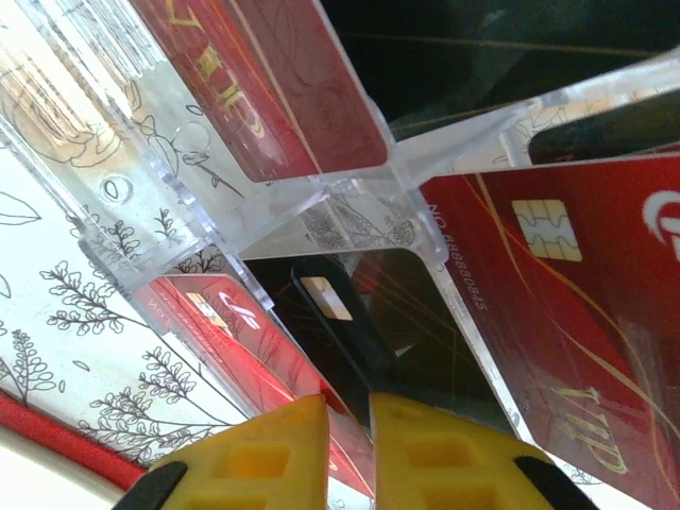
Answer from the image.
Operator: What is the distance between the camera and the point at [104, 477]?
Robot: Close to 0.123 m.
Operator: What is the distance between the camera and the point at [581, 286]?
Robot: Close to 0.063 m.
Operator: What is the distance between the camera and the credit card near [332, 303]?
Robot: Close to 0.078 m.
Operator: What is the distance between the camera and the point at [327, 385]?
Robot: Close to 0.086 m.
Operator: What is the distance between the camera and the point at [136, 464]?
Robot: Close to 0.128 m.
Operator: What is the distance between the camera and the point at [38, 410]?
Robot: Close to 0.116 m.
